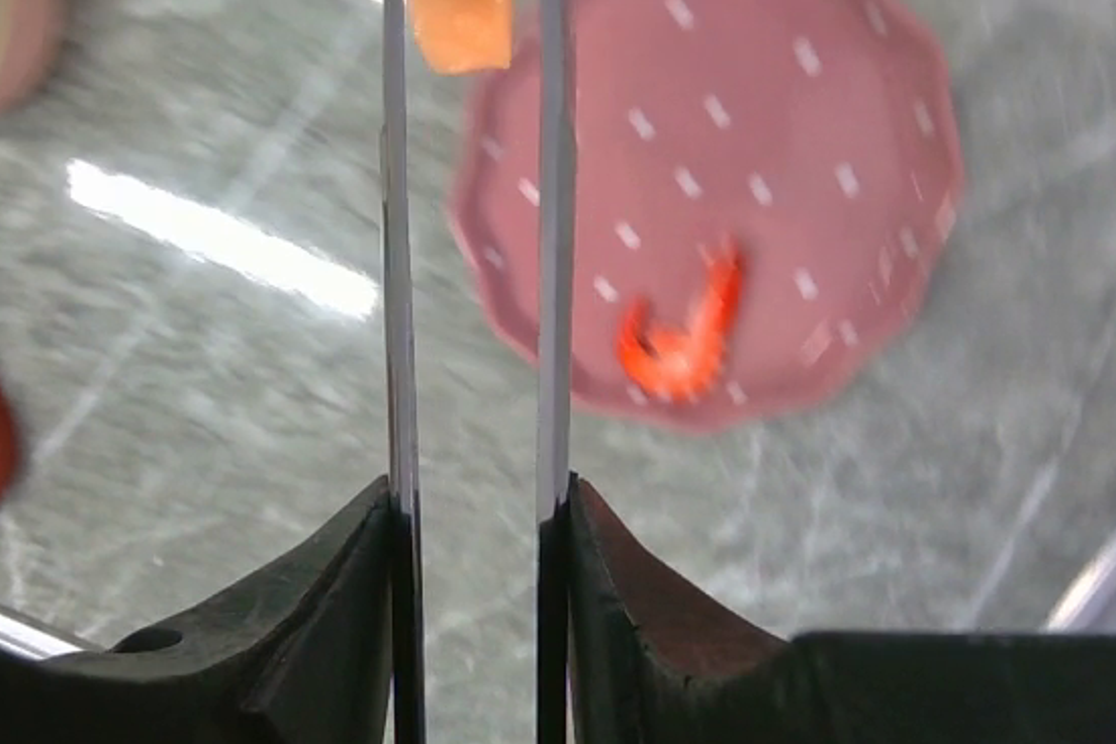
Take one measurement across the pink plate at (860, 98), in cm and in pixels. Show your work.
Physical size ≈ 14.6 cm
Edge pixels: (579, 177), (963, 181)
Apparent size = sqrt((963 - 579)^2 + (181 - 177)^2) = 384 px
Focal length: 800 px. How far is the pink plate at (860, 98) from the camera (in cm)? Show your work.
Depth = focal length * physical size / apparent size = 800 * 14.6 / 384 = 30.4 cm
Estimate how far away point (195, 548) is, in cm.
43.0
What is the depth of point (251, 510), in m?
0.42
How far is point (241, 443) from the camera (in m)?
0.40
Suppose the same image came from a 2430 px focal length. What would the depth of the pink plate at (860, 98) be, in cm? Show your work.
Depth = focal length * physical size / apparent size = 2430 * 14.6 / 384 = 92.4 cm
